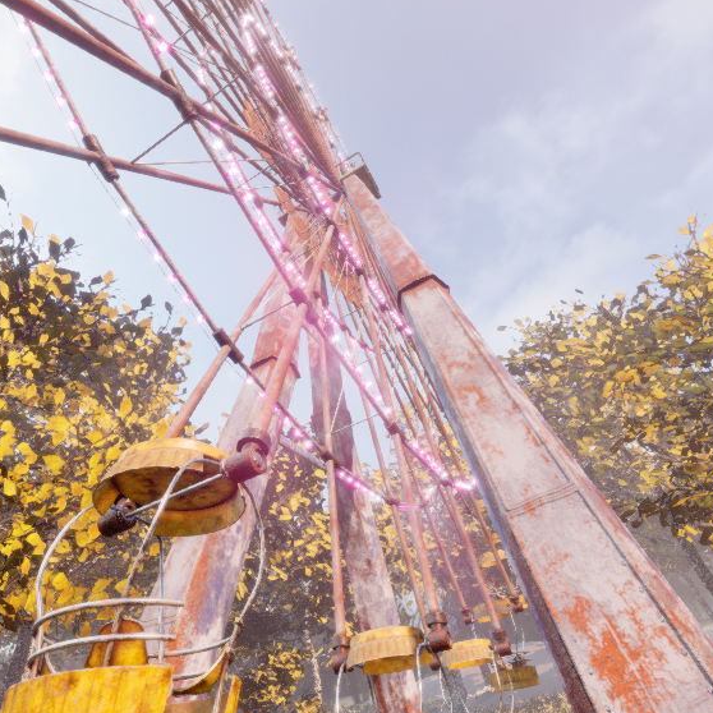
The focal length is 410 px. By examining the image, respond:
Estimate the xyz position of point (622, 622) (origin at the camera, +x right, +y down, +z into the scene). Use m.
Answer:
(2.75, 2.76, 4.36)

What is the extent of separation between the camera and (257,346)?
15.1 metres

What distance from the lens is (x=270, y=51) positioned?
21.5m

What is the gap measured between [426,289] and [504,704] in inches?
2525

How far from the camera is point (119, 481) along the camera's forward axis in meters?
4.56

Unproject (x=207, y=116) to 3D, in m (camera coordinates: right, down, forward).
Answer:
(-3.00, -4.81, 8.08)

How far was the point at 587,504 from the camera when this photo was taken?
5417 mm

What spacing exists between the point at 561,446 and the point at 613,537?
1.86m

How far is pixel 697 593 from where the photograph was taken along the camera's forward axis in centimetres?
5167

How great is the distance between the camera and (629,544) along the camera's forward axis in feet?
16.6

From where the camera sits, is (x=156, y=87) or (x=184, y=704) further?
(x=156, y=87)

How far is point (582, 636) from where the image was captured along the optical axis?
4430mm

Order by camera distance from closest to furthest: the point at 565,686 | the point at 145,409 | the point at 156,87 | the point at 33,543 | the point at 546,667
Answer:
the point at 565,686, the point at 156,87, the point at 33,543, the point at 145,409, the point at 546,667

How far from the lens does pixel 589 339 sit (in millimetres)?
34088

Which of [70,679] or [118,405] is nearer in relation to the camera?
[70,679]

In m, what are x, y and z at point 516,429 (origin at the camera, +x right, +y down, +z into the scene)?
(2.61, 1.20, 6.83)

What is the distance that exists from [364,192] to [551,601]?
1801cm

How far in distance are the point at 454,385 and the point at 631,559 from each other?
13.7 ft

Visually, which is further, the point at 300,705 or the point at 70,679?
the point at 300,705

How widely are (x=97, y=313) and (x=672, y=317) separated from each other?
23991mm

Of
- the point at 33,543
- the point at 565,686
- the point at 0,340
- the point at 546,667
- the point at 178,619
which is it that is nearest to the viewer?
the point at 565,686

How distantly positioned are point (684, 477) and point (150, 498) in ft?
57.6

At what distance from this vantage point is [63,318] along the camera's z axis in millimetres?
14438
